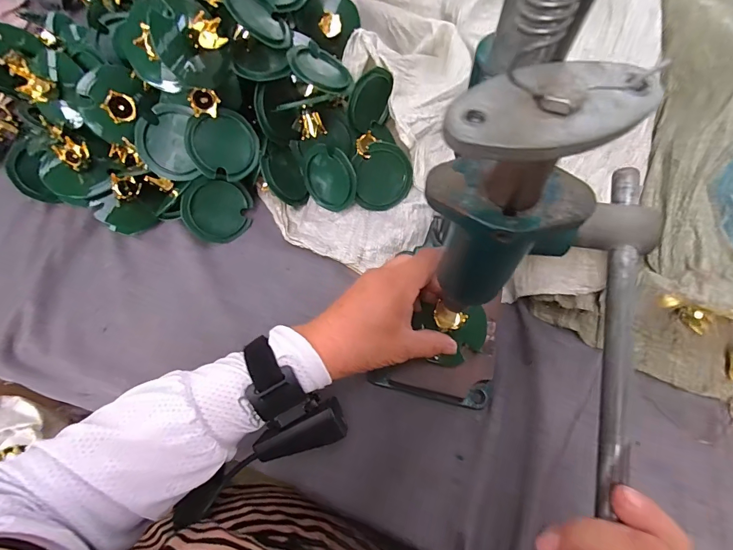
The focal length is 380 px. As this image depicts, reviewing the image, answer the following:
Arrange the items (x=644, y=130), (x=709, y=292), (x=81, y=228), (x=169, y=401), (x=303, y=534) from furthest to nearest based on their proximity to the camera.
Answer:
1. (x=81, y=228)
2. (x=644, y=130)
3. (x=303, y=534)
4. (x=709, y=292)
5. (x=169, y=401)

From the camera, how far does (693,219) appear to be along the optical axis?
330mm

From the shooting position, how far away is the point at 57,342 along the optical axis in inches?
16.01

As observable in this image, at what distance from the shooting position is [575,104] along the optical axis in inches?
4.81

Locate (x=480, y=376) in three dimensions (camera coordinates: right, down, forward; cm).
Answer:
(10.6, 9.3, 34.9)

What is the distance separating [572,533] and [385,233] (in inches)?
12.25

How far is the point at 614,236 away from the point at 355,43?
14.58 inches

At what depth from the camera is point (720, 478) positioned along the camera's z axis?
0.333m

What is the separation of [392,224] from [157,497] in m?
0.326

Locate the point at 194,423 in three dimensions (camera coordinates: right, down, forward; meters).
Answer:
(-0.112, 0.096, 0.246)

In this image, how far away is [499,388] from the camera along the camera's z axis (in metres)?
0.368

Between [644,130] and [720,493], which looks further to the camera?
[644,130]

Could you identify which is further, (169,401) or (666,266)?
(666,266)

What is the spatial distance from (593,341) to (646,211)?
216 mm

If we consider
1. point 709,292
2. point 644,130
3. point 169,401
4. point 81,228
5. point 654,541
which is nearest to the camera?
point 654,541

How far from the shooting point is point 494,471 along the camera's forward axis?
34.1 cm

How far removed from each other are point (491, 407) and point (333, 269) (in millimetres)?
214

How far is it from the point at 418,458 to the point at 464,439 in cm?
4.7

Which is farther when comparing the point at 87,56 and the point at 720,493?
the point at 87,56

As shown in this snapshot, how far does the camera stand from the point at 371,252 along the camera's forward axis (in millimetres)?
424

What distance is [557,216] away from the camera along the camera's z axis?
16.8cm

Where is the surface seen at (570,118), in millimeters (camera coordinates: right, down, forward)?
(67, -51, 124)

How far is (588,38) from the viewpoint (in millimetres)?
432
